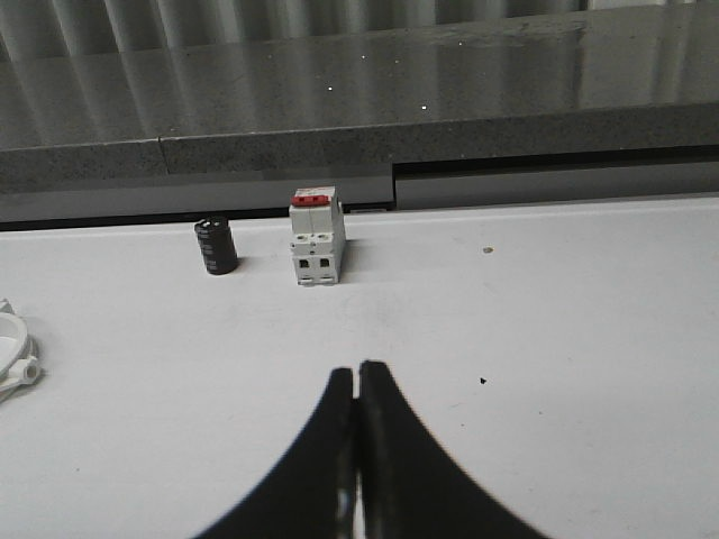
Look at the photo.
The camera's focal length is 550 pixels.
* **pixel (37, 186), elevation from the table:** 0.051 m
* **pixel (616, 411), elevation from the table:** 0.000 m
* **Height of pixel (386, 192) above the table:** 0.028 m
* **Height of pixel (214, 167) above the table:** 0.069 m
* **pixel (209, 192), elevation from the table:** 0.033 m
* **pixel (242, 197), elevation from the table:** 0.025 m
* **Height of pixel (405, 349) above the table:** 0.000 m
